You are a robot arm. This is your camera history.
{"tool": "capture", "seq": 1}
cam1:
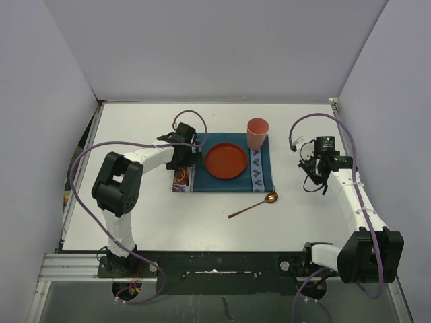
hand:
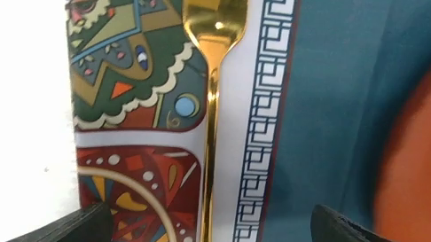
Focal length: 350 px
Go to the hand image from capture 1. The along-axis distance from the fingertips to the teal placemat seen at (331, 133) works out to 0.03 m.
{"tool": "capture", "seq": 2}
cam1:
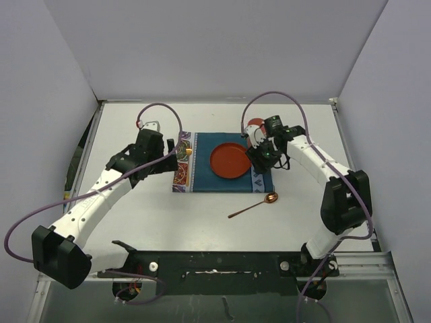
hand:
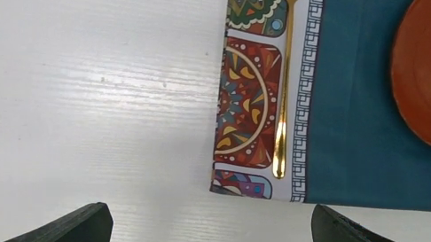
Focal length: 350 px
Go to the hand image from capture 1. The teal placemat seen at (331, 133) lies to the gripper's right.
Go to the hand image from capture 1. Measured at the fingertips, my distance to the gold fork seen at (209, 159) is 0.02 m.
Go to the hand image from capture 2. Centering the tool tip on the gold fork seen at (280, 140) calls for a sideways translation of 0.06 m to the right.
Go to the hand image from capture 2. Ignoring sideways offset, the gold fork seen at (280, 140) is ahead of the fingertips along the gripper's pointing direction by 0.13 m.
